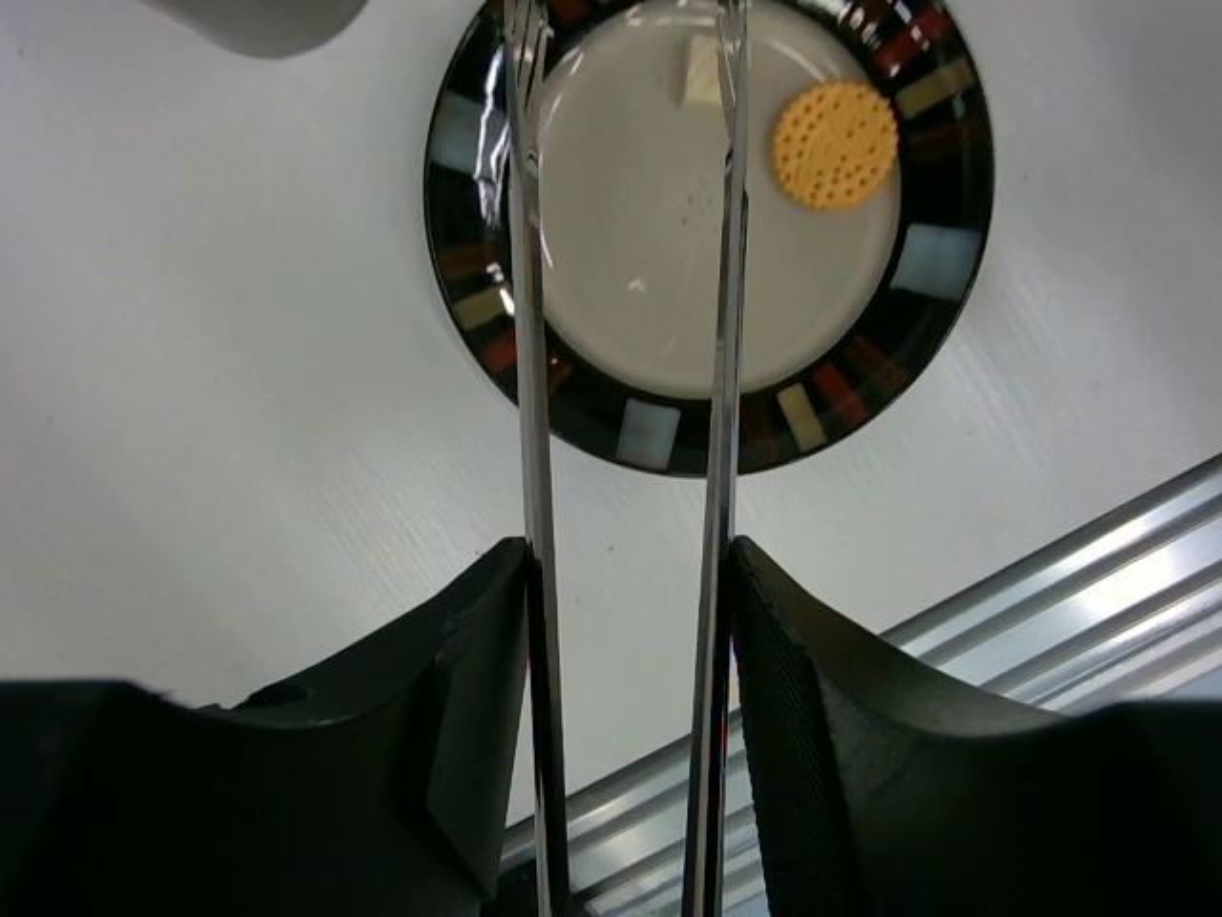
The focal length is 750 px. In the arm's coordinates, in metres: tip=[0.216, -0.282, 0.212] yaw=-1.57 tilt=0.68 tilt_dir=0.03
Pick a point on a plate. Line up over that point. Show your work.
Plate: at (669, 436)
Where the gripper would land: (641, 426)
Gap right in the image: about 0.012 m
Gap up in the image: about -0.005 m
Image right, in the arm's axes = (cos(yaw), sin(yaw)) = (cos(-1.57), sin(-1.57)) = (0.001, -1.000)
Image up, in the arm's axes = (-sin(yaw), cos(yaw)) = (1.000, 0.001)
Move = gap right * image right + gap up * image up = 0.012 * (0.001, -1.000) + (-0.005) * (1.000, 0.001) = (-0.005, -0.012) m
Goal = tip + move = (0.216, -0.282) + (-0.005, -0.012) = (0.211, -0.294) m
Distance to move = sqrt((-0.005)^2 + (-0.012)^2) = 0.013 m
Lined up to begin with (within 0.02 m)? 0.013 < 0.02, so yes
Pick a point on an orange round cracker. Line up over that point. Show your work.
Orange round cracker: at (835, 144)
Where the gripper would land: (641, 426)
Gap right in the image: about 0.077 m
Gap up in the image: about 0.112 m
Image right, in the arm's axes = (cos(yaw), sin(yaw)) = (cos(-1.57), sin(-1.57)) = (0.001, -1.000)
Image up, in the arm's axes = (-sin(yaw), cos(yaw)) = (1.000, 0.001)
Move = gap right * image right + gap up * image up = 0.077 * (0.001, -1.000) + 0.112 * (1.000, 0.001) = (0.112, -0.077) m
Goal = tip + move = (0.216, -0.282) + (0.112, -0.077) = (0.328, -0.359) m
Distance to move = sqrt(0.112^2 + (-0.077)^2) = 0.136 m
Lined up to begin with (within 0.02 m)? 0.136 >= 0.02, so no
